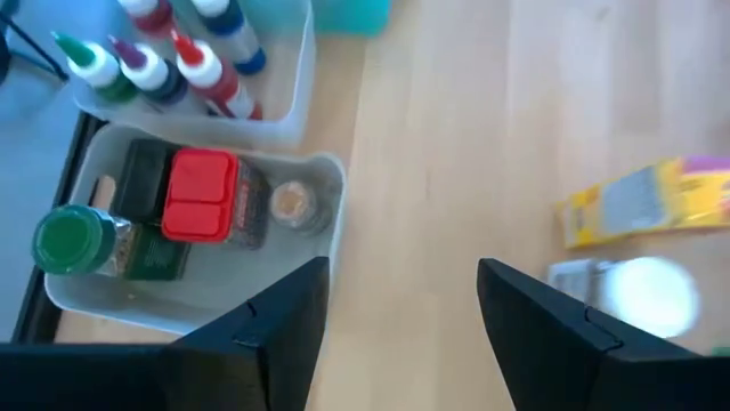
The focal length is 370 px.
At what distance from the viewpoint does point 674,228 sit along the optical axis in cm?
20.3

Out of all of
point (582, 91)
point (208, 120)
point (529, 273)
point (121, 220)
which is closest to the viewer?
point (121, 220)

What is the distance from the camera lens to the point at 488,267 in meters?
0.099

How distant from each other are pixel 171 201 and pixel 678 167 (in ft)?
1.032

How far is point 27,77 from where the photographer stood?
1331 millimetres

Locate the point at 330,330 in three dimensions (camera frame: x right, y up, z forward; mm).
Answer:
(-33, -103, 314)

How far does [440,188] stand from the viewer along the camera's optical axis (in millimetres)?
335

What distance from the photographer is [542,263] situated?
316 millimetres

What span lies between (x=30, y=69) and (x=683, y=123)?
1.879 metres

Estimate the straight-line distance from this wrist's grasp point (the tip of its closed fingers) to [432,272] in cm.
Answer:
21.8

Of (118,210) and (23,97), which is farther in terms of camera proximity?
(23,97)

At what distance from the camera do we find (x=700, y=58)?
34.8 cm

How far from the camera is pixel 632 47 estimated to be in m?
0.354

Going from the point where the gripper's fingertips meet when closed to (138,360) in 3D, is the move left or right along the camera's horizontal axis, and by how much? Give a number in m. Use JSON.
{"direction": "left", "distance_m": 0.032}

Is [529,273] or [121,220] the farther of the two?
[529,273]

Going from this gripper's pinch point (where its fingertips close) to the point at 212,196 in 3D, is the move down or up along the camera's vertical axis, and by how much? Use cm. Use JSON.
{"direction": "up", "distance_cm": 2.8}

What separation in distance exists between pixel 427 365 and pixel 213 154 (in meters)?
0.235

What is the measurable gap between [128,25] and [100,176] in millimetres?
147

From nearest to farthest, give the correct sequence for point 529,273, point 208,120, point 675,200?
point 675,200 → point 208,120 → point 529,273

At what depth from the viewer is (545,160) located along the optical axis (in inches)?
13.20

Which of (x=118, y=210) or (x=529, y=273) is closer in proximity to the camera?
(x=118, y=210)

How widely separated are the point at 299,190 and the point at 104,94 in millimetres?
172

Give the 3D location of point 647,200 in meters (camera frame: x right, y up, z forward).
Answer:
(0.165, 0.005, 0.216)

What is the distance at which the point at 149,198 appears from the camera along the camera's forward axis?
25.7 cm

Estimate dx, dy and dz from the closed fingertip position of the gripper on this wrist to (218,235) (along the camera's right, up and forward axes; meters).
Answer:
(-0.112, 0.001, 0.142)

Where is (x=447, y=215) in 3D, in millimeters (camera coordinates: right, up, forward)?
(71, -5, 329)

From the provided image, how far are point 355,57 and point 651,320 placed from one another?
31.8 centimetres
